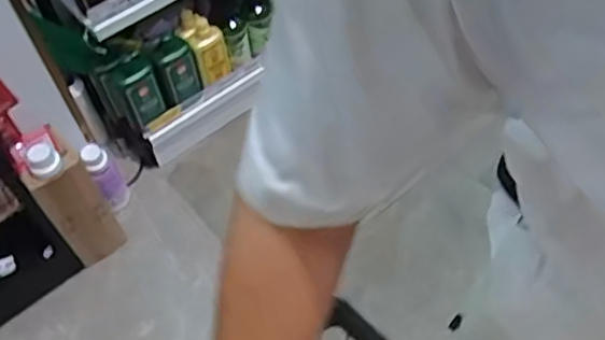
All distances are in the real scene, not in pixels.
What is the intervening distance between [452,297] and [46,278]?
0.95 m

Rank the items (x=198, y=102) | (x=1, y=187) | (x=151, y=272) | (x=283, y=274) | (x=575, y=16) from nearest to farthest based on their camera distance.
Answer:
(x=575, y=16) < (x=283, y=274) < (x=1, y=187) < (x=151, y=272) < (x=198, y=102)

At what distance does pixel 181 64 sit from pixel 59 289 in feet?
2.03

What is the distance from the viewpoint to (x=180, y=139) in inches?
65.69

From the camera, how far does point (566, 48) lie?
0.24m

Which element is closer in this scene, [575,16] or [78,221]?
[575,16]

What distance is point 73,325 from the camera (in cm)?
141.0

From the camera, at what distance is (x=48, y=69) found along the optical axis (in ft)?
5.14

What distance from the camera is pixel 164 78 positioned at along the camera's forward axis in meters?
1.52

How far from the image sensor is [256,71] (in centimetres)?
169.8

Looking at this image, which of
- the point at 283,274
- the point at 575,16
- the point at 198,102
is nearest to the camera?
the point at 575,16

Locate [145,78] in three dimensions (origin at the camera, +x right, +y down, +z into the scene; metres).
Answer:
(-0.378, -0.222, 1.490)

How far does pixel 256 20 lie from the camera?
1.62 metres

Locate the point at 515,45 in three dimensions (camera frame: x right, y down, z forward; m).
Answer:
(0.086, -0.050, 0.249)

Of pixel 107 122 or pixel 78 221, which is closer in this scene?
pixel 78 221

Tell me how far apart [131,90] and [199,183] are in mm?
277

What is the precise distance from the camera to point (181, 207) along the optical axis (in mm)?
1544

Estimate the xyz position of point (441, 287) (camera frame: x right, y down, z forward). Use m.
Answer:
(0.319, 0.270, 1.413)

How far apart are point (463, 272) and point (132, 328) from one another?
76.6 centimetres

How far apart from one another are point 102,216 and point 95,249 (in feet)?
0.40

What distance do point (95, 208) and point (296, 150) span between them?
46.58 inches

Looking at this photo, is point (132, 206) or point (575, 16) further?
point (132, 206)

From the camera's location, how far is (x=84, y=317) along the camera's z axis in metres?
1.42
